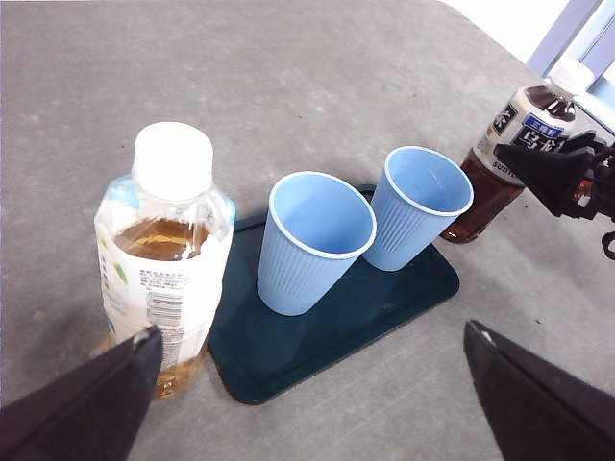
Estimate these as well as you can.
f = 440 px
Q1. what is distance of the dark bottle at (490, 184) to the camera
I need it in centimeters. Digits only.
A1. 43.6

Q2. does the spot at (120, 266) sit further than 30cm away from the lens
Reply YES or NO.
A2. NO

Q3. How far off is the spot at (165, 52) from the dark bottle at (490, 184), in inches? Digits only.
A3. 17.1

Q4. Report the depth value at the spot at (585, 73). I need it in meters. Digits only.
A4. 0.359

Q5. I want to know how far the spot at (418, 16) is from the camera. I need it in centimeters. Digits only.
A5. 89.4

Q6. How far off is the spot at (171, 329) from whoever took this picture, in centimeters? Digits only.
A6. 23.5

